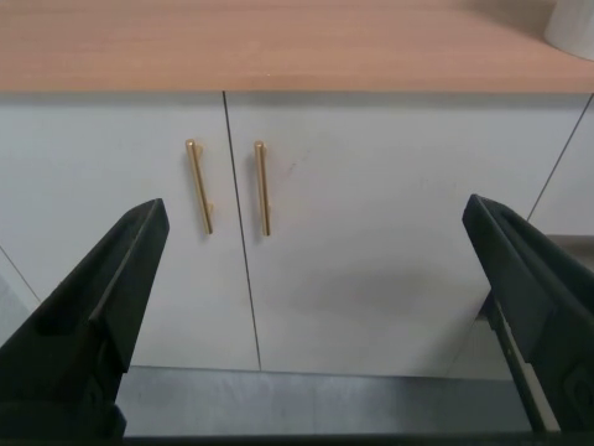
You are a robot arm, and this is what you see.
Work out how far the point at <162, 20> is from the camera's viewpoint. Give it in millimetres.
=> 453mm
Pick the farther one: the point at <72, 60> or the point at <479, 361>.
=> the point at <479, 361>
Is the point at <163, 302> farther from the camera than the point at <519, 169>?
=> yes
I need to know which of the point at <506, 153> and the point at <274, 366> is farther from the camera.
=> the point at <274, 366>
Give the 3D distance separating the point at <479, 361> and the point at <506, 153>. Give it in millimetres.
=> 456mm
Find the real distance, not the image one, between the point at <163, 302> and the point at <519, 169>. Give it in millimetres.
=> 524mm
